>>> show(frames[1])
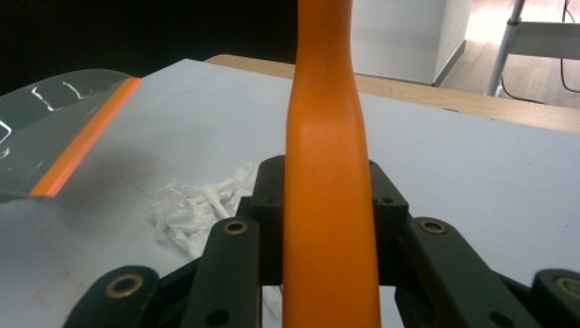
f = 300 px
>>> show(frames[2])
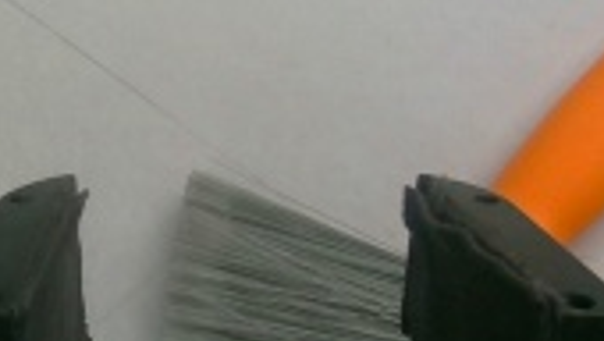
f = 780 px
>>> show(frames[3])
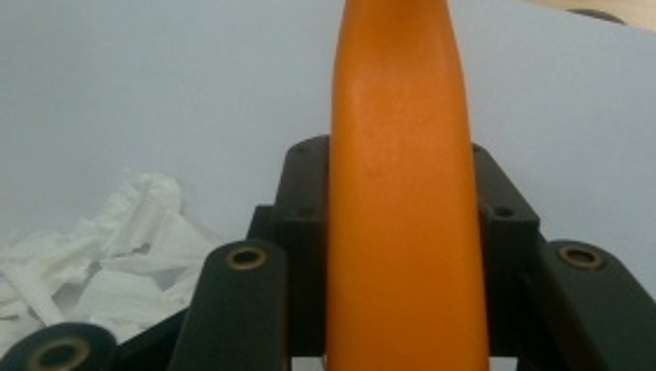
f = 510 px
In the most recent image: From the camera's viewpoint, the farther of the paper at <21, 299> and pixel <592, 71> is pixel <592, 71>.
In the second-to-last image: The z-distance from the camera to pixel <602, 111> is 0.199 m.
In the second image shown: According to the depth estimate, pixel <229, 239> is 0.177 m from the camera.
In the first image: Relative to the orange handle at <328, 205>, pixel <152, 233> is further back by 0.197 m.
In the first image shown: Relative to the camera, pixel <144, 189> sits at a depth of 0.321 m.
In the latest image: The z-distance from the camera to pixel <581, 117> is 0.233 m.
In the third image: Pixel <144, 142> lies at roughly 0.249 m from the camera.
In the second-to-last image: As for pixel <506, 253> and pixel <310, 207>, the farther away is pixel <310, 207>.
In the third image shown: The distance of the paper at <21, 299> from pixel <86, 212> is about 0.050 m.
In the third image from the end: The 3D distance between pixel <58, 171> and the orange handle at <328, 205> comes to 0.220 m.
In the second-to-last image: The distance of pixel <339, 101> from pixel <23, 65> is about 0.085 m.
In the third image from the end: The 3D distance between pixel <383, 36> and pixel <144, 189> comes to 1.684 m.
